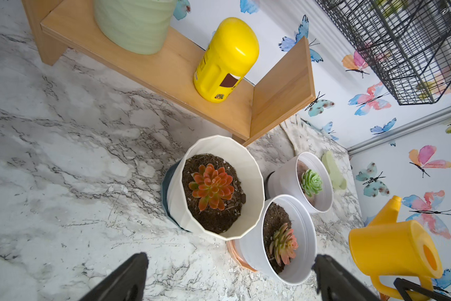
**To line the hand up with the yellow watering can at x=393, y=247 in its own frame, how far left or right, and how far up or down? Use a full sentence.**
To center the yellow watering can at x=393, y=247 on the tool axis, the gripper moves 11.6 inches to the right and 7.4 inches down.

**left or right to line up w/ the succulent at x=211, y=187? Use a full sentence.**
To line up with the succulent at x=211, y=187, the gripper must shift left.

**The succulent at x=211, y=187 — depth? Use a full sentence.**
The estimated depth of the succulent at x=211, y=187 from the camera is 9.9 inches.

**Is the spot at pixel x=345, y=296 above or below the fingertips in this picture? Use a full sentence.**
In the picture, the spot at pixel x=345, y=296 is below the fingertips.

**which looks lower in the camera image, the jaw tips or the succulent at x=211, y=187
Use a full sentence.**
In the camera image, the jaw tips appear lower than the succulent at x=211, y=187.

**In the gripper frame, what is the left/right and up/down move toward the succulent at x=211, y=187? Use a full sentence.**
To line the gripper up with the succulent at x=211, y=187 in its own frame, it should move 1.1 inches to the left and 2.1 inches down.

